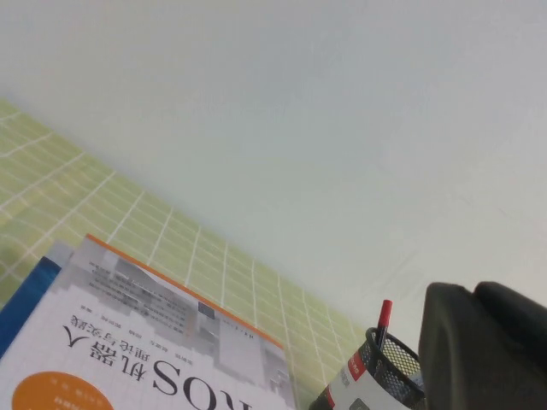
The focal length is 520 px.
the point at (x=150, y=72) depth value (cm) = 71.6
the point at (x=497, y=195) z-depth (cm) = 78.4
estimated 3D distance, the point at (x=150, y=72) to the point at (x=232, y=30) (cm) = 12.6
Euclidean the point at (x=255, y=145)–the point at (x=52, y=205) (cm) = 30.8
